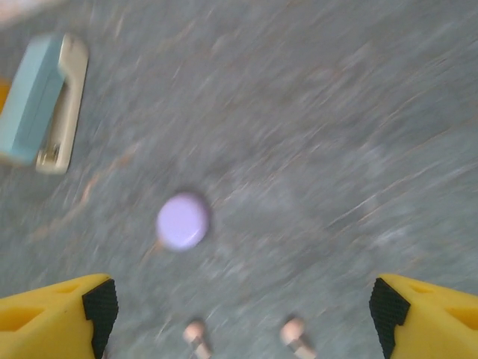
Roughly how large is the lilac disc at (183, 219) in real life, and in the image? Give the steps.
Actual size ≈ 5.2 cm
Edges: (183, 192), (183, 250)
Size in the image = 250 − 192 = 58 px
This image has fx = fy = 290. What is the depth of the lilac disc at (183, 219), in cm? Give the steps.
Depth = focal length × actual size / size in the image = 290 × 5.2 / 58 = 26.0 cm
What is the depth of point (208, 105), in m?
0.296
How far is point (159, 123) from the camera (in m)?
0.311
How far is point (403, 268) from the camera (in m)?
0.222
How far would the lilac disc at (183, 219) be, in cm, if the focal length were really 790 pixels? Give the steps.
Depth = focal length × actual size / size in the image = 790 × 5.2 / 58 = 70.8 cm
